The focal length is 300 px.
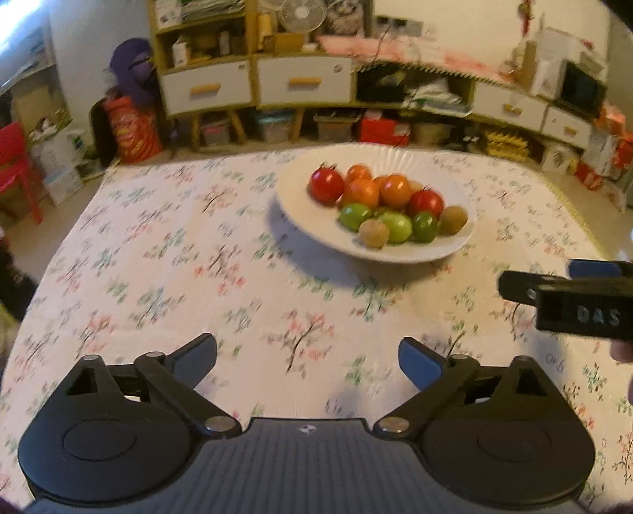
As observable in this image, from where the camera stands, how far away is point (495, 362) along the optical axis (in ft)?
0.64

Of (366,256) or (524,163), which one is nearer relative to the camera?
(366,256)

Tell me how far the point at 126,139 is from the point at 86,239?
3.605 feet

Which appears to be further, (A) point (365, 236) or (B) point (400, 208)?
(B) point (400, 208)

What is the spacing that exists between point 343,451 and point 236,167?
0.41 meters

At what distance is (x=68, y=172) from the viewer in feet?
3.23

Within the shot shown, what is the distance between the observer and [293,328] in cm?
23.2

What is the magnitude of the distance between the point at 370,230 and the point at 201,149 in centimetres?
118.5

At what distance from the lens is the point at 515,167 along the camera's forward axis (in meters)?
0.42

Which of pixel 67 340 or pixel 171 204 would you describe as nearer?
pixel 67 340

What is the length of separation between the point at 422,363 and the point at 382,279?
0.507 ft

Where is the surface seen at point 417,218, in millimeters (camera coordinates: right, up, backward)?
(100, 48, -253)

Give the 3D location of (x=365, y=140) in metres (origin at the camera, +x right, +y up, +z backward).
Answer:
(0.248, 0.556, -1.160)

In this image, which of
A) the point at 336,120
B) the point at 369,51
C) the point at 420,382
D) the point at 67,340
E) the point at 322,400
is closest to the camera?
the point at 420,382

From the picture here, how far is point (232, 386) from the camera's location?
0.20 metres

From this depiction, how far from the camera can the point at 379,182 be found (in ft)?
0.99

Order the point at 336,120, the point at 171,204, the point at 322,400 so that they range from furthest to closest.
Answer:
the point at 336,120, the point at 171,204, the point at 322,400

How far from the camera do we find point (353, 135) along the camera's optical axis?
119.9cm

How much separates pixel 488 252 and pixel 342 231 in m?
0.16

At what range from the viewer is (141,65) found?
85.3 centimetres

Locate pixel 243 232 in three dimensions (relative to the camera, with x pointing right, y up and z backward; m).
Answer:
(-0.067, 0.041, -0.305)

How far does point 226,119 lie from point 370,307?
1.16m

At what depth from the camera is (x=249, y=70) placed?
0.92 metres
